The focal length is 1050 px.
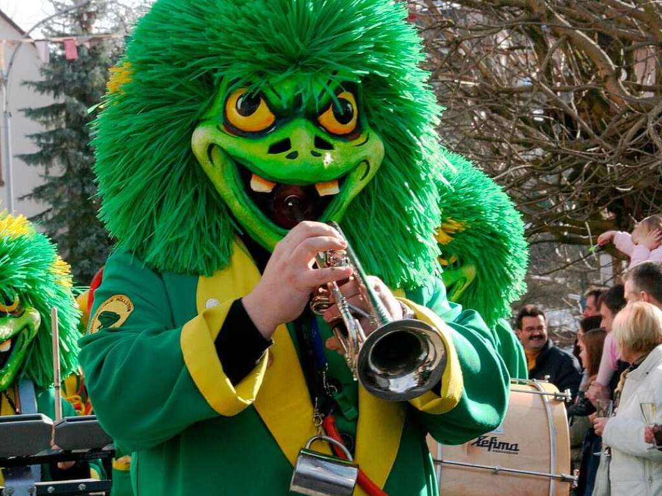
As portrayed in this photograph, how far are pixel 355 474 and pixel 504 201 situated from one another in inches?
113

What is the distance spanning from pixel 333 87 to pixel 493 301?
8.39 ft

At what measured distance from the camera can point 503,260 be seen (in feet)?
15.8

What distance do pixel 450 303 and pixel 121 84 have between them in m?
0.96

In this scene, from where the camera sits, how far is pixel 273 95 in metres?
2.41

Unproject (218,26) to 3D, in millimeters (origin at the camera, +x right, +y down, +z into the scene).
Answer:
(-256, -502, 2395)

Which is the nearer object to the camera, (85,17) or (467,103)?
(467,103)

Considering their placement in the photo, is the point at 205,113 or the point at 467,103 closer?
the point at 205,113

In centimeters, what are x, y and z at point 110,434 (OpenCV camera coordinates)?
(-48, 40, 229)

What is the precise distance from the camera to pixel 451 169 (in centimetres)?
263

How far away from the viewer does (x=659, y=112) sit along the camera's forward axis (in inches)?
278

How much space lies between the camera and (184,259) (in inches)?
92.5

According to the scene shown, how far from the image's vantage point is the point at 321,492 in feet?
7.17

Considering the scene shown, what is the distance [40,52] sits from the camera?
1720cm

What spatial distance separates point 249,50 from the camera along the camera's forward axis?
7.76 ft

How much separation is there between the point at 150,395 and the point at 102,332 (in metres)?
0.21

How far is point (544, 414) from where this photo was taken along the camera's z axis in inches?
187

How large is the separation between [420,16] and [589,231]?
2.31 metres

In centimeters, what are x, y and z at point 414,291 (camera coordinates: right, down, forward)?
(20, 10, 248)

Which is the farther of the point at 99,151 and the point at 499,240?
the point at 499,240

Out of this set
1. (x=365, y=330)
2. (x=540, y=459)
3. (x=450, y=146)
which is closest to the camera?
(x=365, y=330)

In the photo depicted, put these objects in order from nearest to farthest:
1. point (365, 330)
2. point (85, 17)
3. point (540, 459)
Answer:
point (365, 330) < point (540, 459) < point (85, 17)

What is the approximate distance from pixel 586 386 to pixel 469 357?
4.11 m
